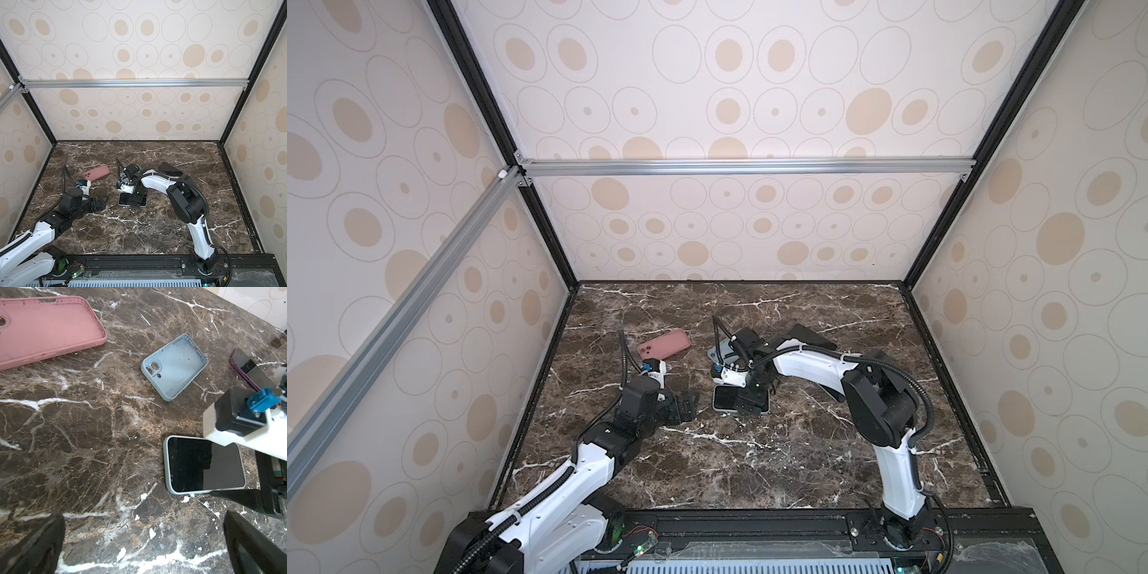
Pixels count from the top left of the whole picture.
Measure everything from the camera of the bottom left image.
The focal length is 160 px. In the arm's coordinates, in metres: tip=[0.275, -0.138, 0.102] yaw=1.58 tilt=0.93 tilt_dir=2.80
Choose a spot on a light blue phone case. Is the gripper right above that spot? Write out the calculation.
Light blue phone case: pixel (175, 366)
Spot straight below the gripper: (107, 513)
Gap right in the picture ≈ 0.104 m
Gap up in the picture ≈ 0.220 m
Picture right, in the arm's axes = (cos(yaw), sin(yaw)) = (cos(1.58), sin(1.58)) = (-0.009, 1.000)
Picture up, in the arm's axes = (-sin(yaw), cos(yaw)) = (-1.000, -0.009)
Move = gap right * picture right + gap up * picture up = 0.104 * (-0.009, 1.000) + 0.220 * (-1.000, -0.009) = (-0.221, 0.102) m
Target = tip + move = (0.275, -0.138) + (-0.221, 0.102) = (0.054, -0.036) m
Length of the move = sqrt((-0.221)^2 + 0.102^2) = 0.243 m
Lined up (within 0.02 m)? 0.243 >= 0.02, so no
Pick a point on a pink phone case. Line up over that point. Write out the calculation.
Pink phone case: pixel (29, 332)
Spot straight below the gripper: (107, 513)
Gap right in the picture ≈ -0.112 m
Gap up in the picture ≈ 0.191 m
Picture right, in the arm's axes = (cos(yaw), sin(yaw)) = (cos(1.58), sin(1.58)) = (-0.009, 1.000)
Picture up, in the arm's axes = (-sin(yaw), cos(yaw)) = (-1.000, -0.009)
Move = gap right * picture right + gap up * picture up = -0.112 * (-0.009, 1.000) + 0.191 * (-1.000, -0.009) = (-0.190, -0.114) m
Target = tip + move = (0.275, -0.138) + (-0.190, -0.114) = (0.085, -0.252) m
Length of the move = sqrt((-0.190)^2 + (-0.114)^2) = 0.222 m
Lined up before the move (within 0.02 m)? 0.222 >= 0.02, so no
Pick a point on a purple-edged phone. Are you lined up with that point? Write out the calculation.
Purple-edged phone: pixel (245, 366)
Spot straight below the gripper: (107, 513)
Gap right in the picture ≈ 0.303 m
Gap up in the picture ≈ 0.286 m
Picture right, in the arm's axes = (cos(yaw), sin(yaw)) = (cos(1.58), sin(1.58)) = (-0.009, 1.000)
Picture up, in the arm's axes = (-sin(yaw), cos(yaw)) = (-1.000, -0.009)
Move = gap right * picture right + gap up * picture up = 0.303 * (-0.009, 1.000) + 0.286 * (-1.000, -0.009) = (-0.289, 0.300) m
Target = tip + move = (0.275, -0.138) + (-0.289, 0.300) = (-0.014, 0.162) m
Length of the move = sqrt((-0.289)^2 + 0.300^2) = 0.417 m
Lined up (within 0.02 m)? 0.417 >= 0.02, so no
